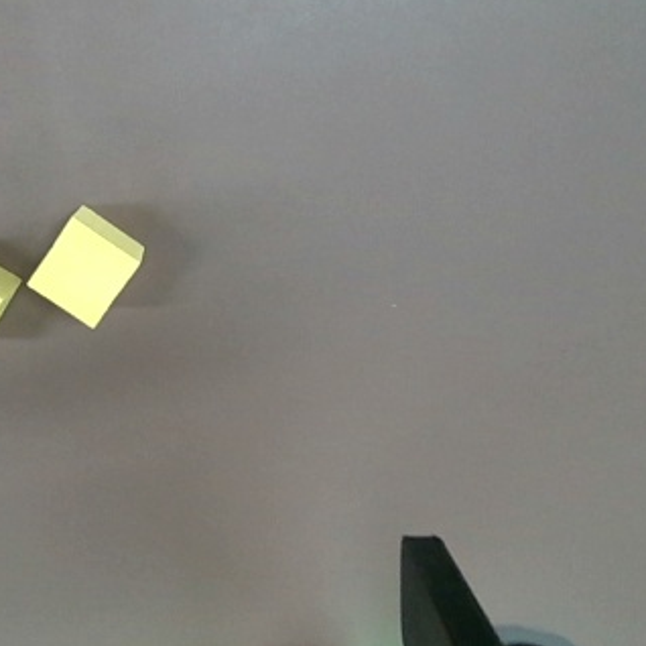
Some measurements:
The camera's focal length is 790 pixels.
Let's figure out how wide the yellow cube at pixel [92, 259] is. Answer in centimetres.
5.9 cm
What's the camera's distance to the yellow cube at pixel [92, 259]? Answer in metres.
0.575 m
